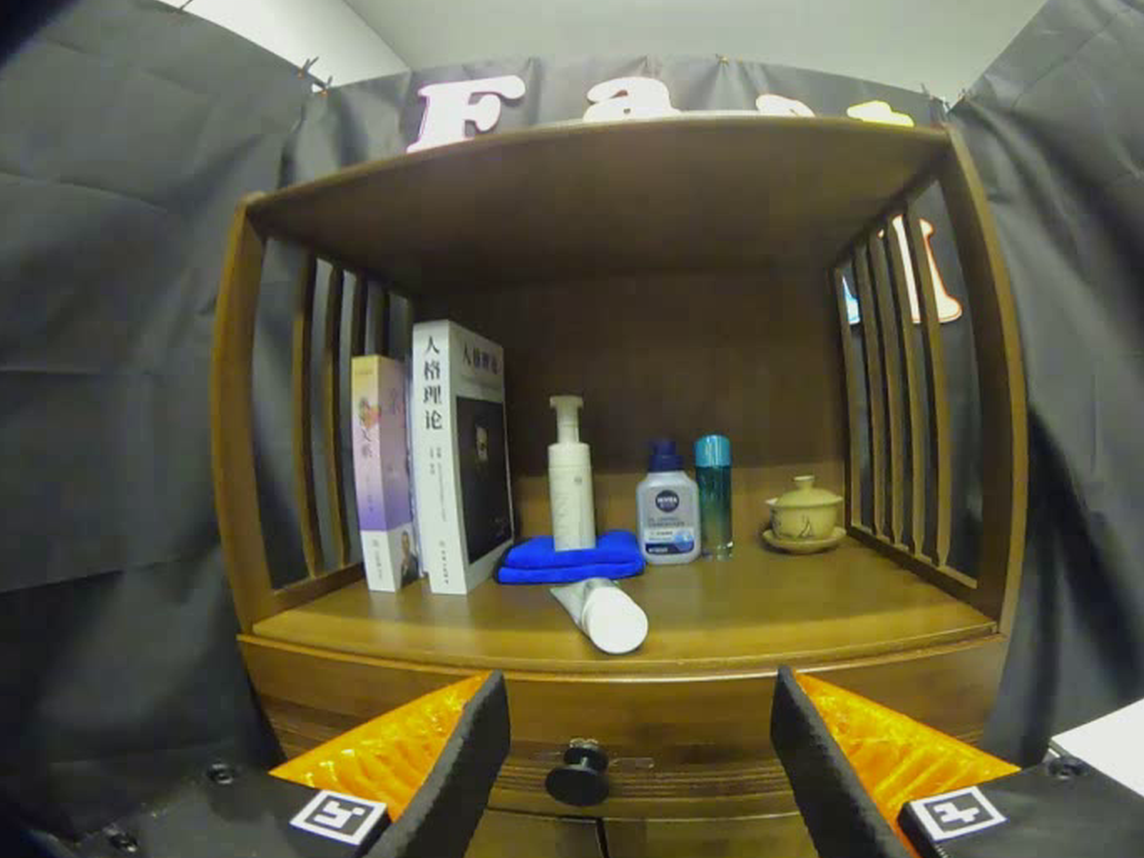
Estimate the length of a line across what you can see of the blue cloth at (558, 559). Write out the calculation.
Actual size ≈ 12.9 cm
Opposite edges: (502, 564), (641, 552)
Size in pixels = √((641 − 502)² + (564 − 552)²) = 140 px
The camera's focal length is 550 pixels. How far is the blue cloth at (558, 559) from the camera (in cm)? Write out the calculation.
Distance = focal length × actual size ÷ size in pixels = 550 × 12.9 ÷ 140 = 50.7 cm
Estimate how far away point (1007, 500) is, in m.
0.283
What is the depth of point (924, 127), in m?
0.282
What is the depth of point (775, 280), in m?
0.628
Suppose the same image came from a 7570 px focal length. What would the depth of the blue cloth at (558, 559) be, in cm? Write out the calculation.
Distance = focal length × actual size ÷ size in pixels = 7570 × 12.9 ÷ 140 = 697.5 cm
